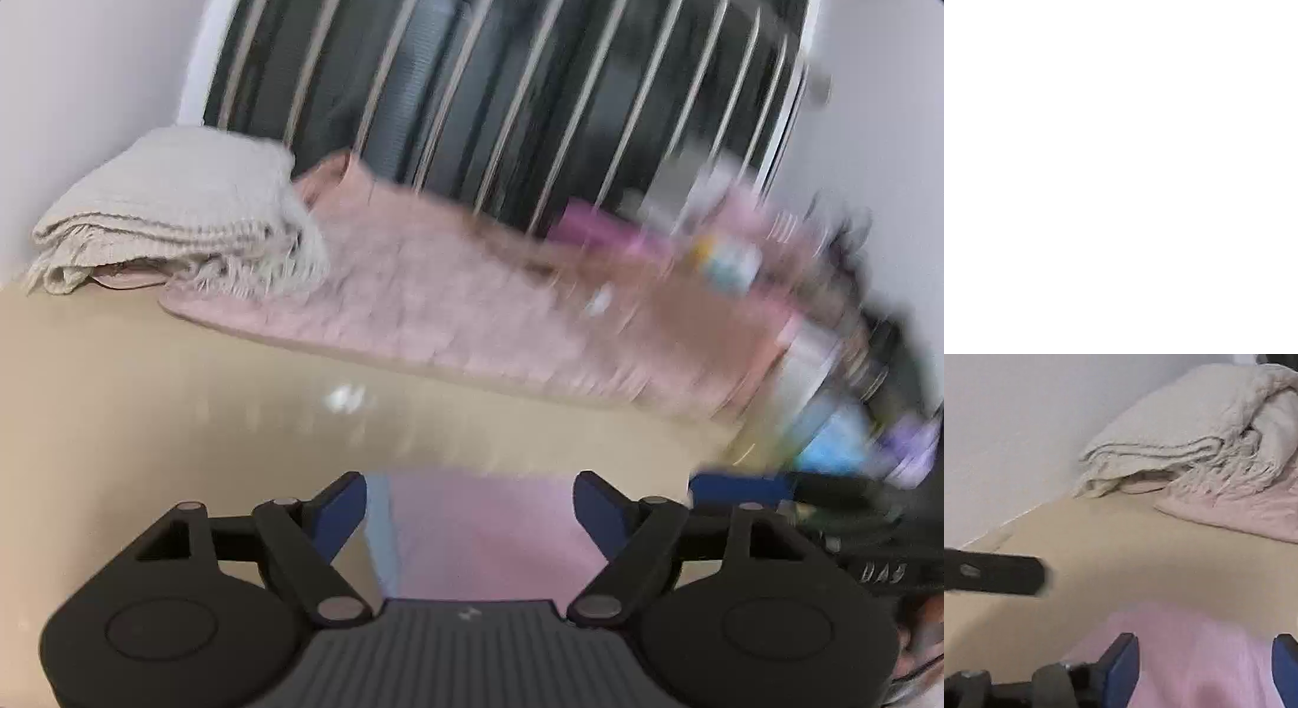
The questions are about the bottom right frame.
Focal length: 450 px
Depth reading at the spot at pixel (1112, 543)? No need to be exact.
52 centimetres.

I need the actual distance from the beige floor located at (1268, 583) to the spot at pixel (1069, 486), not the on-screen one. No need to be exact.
My estimate is 49 centimetres.

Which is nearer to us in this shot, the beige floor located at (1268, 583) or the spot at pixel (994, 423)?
The beige floor located at (1268, 583) sits closer.

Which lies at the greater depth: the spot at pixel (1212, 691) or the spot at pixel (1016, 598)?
Farther: the spot at pixel (1016, 598)

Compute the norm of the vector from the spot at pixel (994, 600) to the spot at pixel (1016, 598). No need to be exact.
Roughly 3 centimetres in a straight line.

